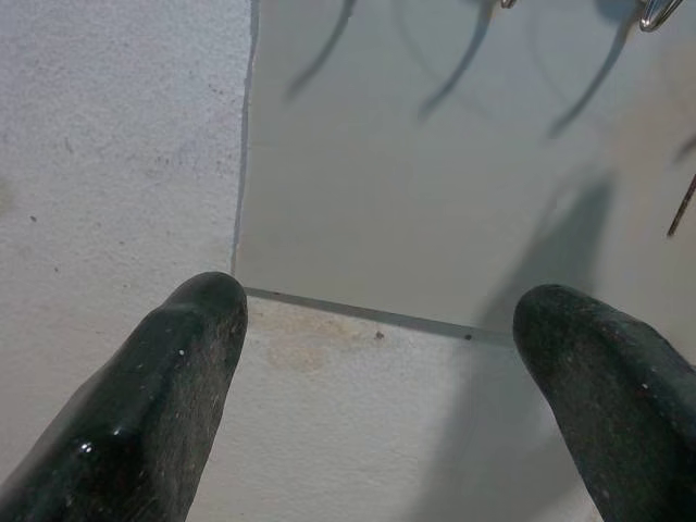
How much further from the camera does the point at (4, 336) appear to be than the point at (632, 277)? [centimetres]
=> Roughly 5.0 cm farther from the camera.
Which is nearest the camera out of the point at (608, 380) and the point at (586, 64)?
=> Closer: the point at (608, 380)
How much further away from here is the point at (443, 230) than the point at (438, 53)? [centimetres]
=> Around 3.3 cm, I think.
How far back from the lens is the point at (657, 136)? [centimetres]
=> 21.1 cm.
